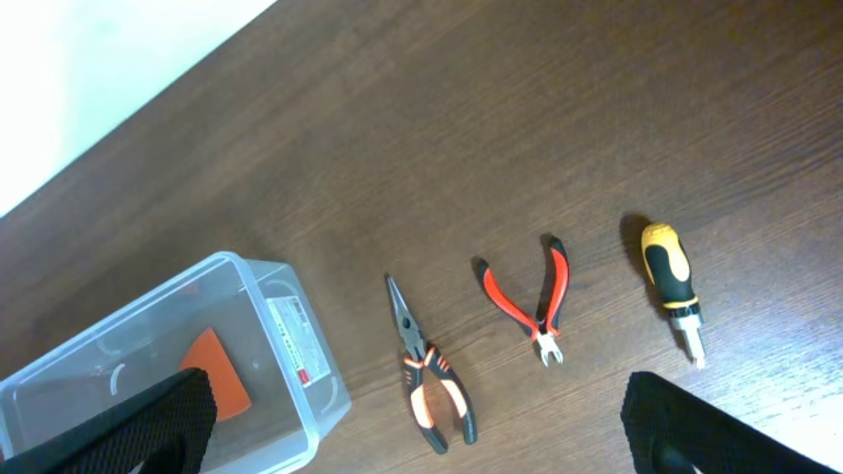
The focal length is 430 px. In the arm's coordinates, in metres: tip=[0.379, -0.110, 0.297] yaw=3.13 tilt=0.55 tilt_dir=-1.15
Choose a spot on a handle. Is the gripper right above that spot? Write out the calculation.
Handle: pixel (502, 302)
Going straight down, the gripper lands at: (501, 296)
Error right in the picture ≈ 0.001 m
Error up in the picture ≈ -0.005 m
Picture right, in the arm's axes = (cos(yaw), sin(yaw)) = (cos(3.13), sin(3.13)) = (-1.000, 0.012)
Picture up, in the arm's axes = (-sin(yaw), cos(yaw)) = (-0.012, -1.000)
Move = error right × picture right + error up × picture up = 0.001 × (-1.000, 0.012) + (-0.005) × (-0.012, -1.000) = (-0.001, 0.005) m
New position = tip + move = (0.379, -0.110) + (-0.001, 0.005) = (0.378, -0.105) m
Length of the move = √((-0.001)² + 0.005²) = 0.005 m
Lined up (within 0.02 m)? 0.005 < 0.02, so yes
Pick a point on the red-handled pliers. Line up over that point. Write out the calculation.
Red-handled pliers: pixel (540, 328)
Going straight down, the gripper lands at: (501, 296)
Error right in the picture ≈ 0.033 m
Error up in the picture ≈ -0.028 m
Picture right, in the arm's axes = (cos(yaw), sin(yaw)) = (cos(3.13), sin(3.13)) = (-1.000, 0.012)
Picture up, in the arm's axes = (-sin(yaw), cos(yaw)) = (-0.012, -1.000)
Move = error right × picture right + error up × picture up = 0.033 × (-1.000, 0.012) + (-0.028) × (-0.012, -1.000) = (-0.033, 0.028) m
New position = tip + move = (0.379, -0.110) + (-0.033, 0.028) = (0.346, -0.082) m
Length of the move = √((-0.033)² + 0.028²) = 0.043 m
Already lined up (within 0.02 m)? 0.043 ≥ 0.02, so no
